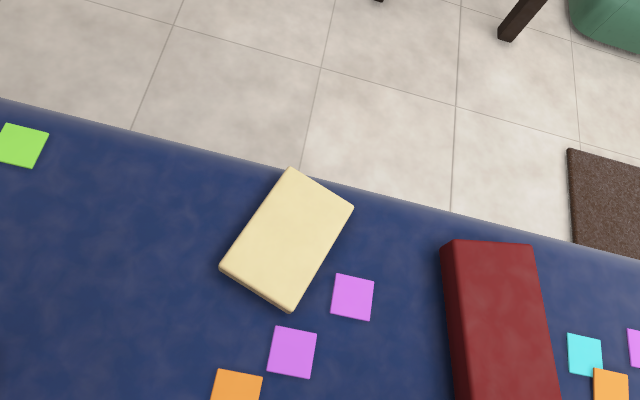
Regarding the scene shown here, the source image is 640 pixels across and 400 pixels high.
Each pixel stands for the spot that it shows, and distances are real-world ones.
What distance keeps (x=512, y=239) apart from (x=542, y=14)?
145.0cm

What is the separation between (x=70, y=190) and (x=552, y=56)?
1.816 meters

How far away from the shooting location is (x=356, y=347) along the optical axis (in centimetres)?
73.8

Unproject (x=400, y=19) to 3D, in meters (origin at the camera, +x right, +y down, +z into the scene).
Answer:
(0.305, -0.685, 1.718)

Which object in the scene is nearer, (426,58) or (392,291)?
(392,291)

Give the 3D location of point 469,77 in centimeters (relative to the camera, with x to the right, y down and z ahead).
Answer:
(55.5, -45.5, 168.1)

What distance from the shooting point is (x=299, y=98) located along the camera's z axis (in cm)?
148.1

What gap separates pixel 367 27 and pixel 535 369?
1.317 metres

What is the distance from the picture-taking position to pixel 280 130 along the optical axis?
1420mm

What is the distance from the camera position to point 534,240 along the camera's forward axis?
0.899 meters

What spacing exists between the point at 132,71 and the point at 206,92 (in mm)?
229

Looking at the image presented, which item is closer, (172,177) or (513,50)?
(172,177)

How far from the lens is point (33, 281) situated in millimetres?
672

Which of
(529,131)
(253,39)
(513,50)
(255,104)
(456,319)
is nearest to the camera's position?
(456,319)

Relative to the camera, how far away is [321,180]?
2.845ft

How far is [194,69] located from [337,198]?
0.872 metres

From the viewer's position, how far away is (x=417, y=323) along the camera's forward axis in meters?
0.775

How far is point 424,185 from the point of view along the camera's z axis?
1.457 meters

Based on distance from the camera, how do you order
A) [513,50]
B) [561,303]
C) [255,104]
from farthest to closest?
[513,50], [255,104], [561,303]

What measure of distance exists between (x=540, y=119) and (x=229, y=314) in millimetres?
1441

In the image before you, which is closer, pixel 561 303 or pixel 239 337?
pixel 239 337

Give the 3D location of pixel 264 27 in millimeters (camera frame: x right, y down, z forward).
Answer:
(-191, -595, 1562)

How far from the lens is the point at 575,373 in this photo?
0.798m
